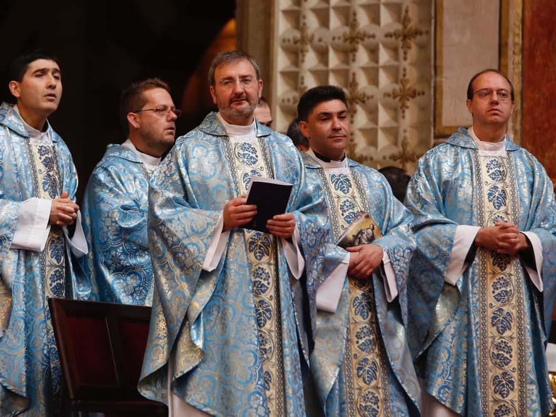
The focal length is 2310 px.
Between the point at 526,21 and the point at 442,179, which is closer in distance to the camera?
the point at 442,179

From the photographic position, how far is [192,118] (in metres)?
24.5

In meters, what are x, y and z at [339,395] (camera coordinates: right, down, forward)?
(0.30, 0.92, 11.34)

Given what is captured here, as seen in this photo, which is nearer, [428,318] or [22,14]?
[428,318]

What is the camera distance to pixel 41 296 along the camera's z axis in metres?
11.7

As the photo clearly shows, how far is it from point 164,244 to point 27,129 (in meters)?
2.02

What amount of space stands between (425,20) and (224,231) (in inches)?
294

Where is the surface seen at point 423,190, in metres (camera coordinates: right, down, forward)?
(0.80, -0.10, 12.75)

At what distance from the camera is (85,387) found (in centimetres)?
1093

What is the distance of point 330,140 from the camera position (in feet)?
40.0

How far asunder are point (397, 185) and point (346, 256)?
11.0 feet

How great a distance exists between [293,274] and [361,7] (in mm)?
7556

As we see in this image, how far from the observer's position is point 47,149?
487 inches

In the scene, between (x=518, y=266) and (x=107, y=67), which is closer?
(x=518, y=266)

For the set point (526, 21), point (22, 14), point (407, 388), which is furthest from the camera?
point (22, 14)

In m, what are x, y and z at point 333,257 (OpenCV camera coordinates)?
(0.27, 0.24, 11.34)

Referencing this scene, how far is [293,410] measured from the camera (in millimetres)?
10218

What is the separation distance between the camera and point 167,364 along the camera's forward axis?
34.0 ft

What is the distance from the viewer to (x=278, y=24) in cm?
1843

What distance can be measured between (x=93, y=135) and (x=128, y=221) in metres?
10.5

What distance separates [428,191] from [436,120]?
4214 millimetres

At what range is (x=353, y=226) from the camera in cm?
1170

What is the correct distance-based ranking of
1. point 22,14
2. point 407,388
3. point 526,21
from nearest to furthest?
point 407,388 → point 526,21 → point 22,14
